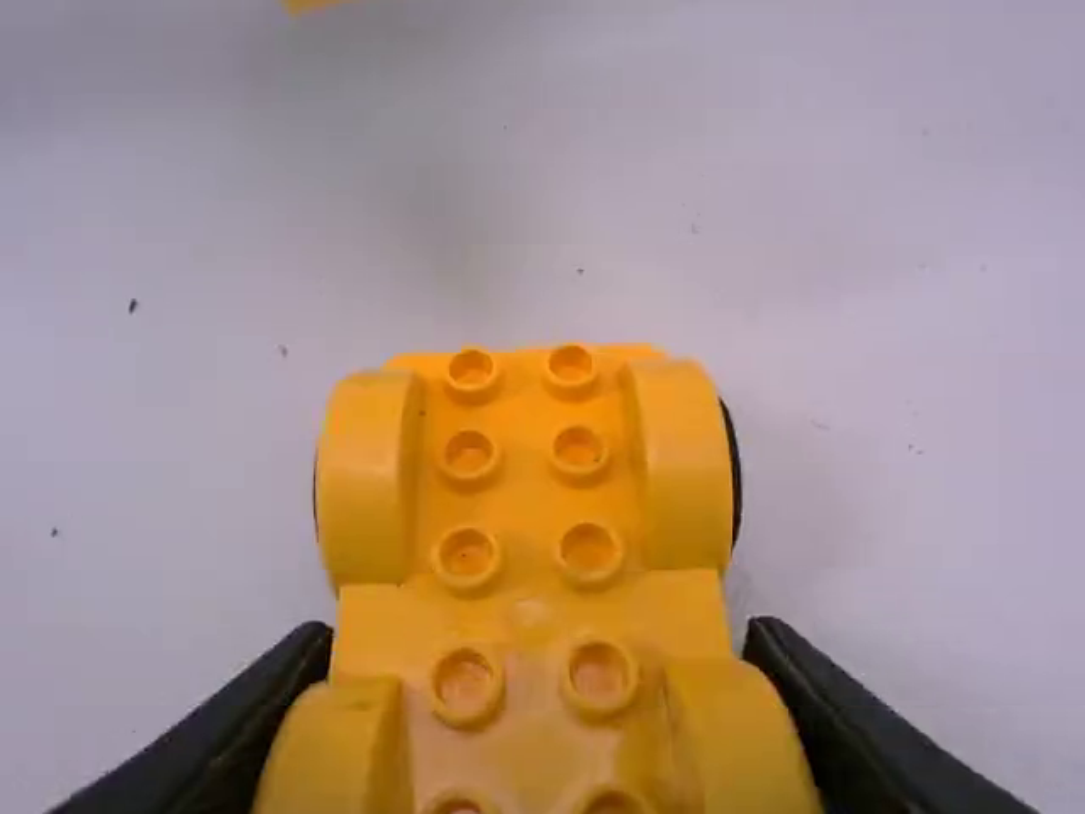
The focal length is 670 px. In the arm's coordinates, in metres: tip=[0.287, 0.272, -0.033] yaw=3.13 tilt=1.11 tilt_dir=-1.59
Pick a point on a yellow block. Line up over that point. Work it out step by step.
Yellow block: at (526, 507)
Going straight down, the gripper lands at: (549, 658)
Offset right in the picture: about -0.003 m
Offset up in the picture: about 0.016 m
Picture right, in the arm's axes = (cos(yaw), sin(yaw)) = (cos(3.13), sin(3.13)) = (-1.000, 0.012)
Picture up, in the arm's axes = (-sin(yaw), cos(yaw)) = (-0.012, -1.000)
Move = offset right * picture right + offset up * picture up = -0.003 * (-1.000, 0.012) + 0.016 * (-0.012, -1.000) = (0.003, -0.016) m
Target = tip + move = (0.287, 0.272) + (0.003, -0.016) = (0.290, 0.256) m
Distance to move = sqrt(0.003^2 + (-0.016)^2) = 0.016 m
Lined up before the move (within 0.02 m)? 0.016 < 0.02, so yes
